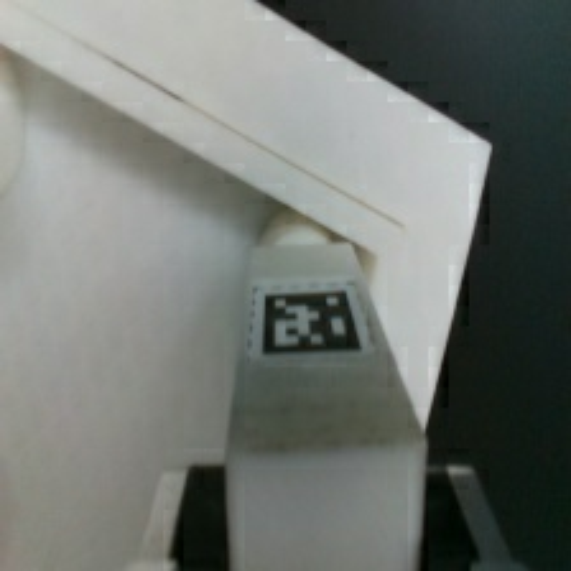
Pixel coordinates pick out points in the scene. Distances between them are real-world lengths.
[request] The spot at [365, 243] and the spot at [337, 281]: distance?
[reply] 3.0 centimetres
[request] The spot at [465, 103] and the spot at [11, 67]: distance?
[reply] 15.3 centimetres
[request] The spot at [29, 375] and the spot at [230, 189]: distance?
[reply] 8.7 centimetres
